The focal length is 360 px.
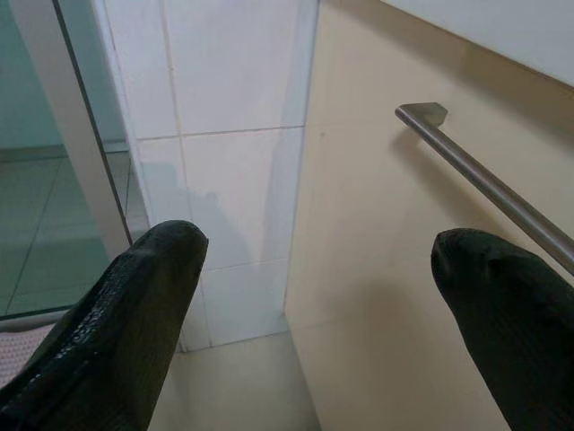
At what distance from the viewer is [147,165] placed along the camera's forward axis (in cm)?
46.8

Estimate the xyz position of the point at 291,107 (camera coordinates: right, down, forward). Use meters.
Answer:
(0.004, -0.135, 0.472)

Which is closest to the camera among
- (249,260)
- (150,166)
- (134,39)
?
(134,39)

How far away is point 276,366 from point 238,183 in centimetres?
48.5

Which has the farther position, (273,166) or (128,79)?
(273,166)

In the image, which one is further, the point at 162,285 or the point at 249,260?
the point at 249,260

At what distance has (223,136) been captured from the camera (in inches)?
18.60

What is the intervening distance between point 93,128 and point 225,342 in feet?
1.905

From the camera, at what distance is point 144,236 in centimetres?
8.8

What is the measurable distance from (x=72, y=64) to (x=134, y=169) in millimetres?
138

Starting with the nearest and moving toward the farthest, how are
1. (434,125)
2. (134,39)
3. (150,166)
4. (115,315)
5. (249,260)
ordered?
(115,315)
(434,125)
(134,39)
(150,166)
(249,260)

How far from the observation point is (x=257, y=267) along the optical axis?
2.304ft

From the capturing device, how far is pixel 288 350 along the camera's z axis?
0.831 metres

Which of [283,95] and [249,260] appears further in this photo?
[249,260]

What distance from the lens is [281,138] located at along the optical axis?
19.64 inches

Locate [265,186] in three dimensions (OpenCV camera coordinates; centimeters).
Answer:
(-3.5, -3.7, 54.8)

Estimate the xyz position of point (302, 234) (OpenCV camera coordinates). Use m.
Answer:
(0.025, 0.040, 0.614)

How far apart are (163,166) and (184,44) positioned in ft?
0.515

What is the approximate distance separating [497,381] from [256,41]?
1.352 ft

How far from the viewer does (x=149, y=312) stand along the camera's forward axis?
6.7 cm

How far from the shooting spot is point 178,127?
0.447 m

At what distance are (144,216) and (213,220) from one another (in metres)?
0.101

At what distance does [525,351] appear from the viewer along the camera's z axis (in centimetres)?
6.7
